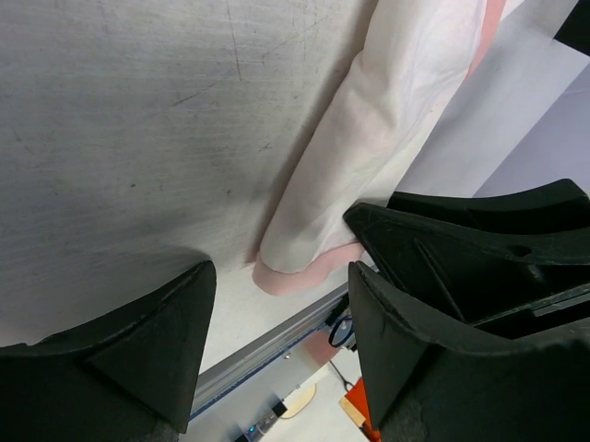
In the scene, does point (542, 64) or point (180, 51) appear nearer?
point (180, 51)

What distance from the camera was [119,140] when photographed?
81mm

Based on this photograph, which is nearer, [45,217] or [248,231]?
[45,217]

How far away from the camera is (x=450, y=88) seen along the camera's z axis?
0.142 meters

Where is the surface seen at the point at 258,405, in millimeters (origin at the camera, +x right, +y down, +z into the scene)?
(-60, 312, 623)

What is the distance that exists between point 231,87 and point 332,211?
78mm

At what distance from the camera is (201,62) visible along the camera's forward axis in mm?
82

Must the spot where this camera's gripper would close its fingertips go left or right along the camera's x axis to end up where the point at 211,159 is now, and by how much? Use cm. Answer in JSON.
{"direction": "left", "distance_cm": 1.9}

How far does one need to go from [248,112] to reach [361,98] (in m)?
0.041

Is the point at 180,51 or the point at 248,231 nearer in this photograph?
the point at 180,51

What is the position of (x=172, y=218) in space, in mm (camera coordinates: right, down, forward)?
(-38, -2, 113)

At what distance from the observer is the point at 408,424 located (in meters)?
0.073

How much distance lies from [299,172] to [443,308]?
108mm

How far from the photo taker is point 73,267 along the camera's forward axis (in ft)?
0.323

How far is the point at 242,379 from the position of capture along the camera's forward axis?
367 millimetres

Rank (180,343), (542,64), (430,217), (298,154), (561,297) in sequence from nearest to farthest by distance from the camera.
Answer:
1. (180,343)
2. (298,154)
3. (561,297)
4. (430,217)
5. (542,64)

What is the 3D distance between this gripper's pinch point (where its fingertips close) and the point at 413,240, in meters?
0.073

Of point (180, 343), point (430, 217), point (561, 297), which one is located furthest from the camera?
point (430, 217)

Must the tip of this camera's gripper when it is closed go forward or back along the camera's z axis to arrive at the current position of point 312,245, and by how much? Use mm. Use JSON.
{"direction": "forward", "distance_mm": 21}

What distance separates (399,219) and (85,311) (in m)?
0.138

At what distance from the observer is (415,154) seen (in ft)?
0.568

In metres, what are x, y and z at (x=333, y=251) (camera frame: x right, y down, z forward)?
(0.022, 0.015, 0.203)

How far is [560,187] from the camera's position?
0.640 feet

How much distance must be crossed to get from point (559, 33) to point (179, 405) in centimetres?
35.5

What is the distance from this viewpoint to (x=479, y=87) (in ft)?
0.779

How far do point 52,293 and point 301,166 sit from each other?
92 millimetres

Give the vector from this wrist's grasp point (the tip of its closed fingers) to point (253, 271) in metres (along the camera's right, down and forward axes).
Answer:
(-0.015, 0.006, 0.035)
